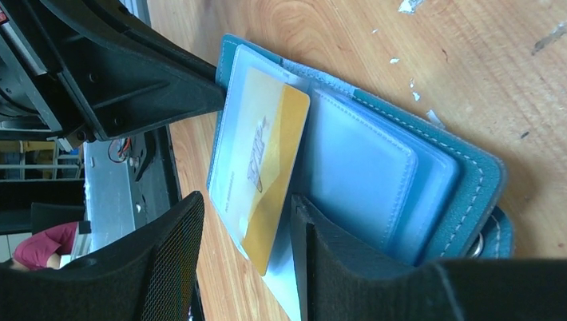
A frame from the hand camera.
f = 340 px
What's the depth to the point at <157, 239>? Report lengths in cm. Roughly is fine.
around 9cm

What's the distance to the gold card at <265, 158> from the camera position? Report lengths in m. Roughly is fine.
around 0.15m

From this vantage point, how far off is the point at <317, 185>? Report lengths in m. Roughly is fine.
around 0.13m

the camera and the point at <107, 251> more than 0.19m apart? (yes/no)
no

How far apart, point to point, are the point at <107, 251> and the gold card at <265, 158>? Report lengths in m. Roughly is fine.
around 0.08m

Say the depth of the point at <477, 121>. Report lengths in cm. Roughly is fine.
around 10cm

